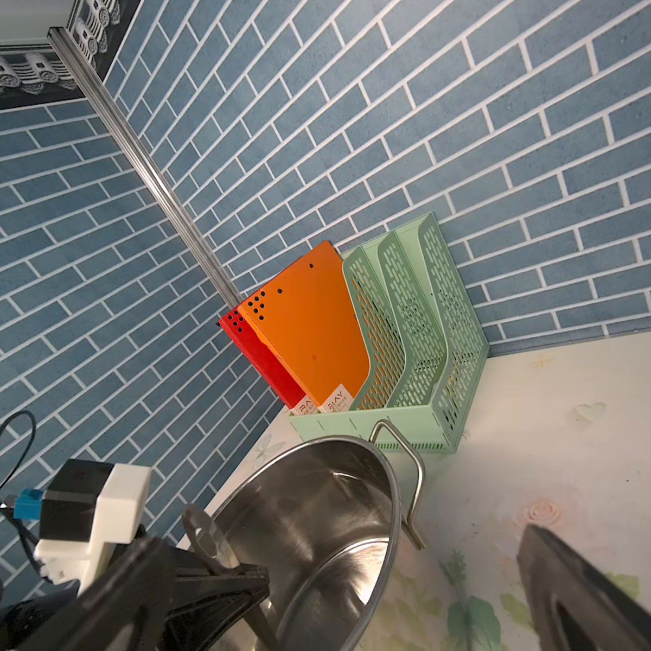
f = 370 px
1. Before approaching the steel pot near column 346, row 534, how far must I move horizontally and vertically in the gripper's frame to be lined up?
1.3 cm to the right, 34.5 cm down
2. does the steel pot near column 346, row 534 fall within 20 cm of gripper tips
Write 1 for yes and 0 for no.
0
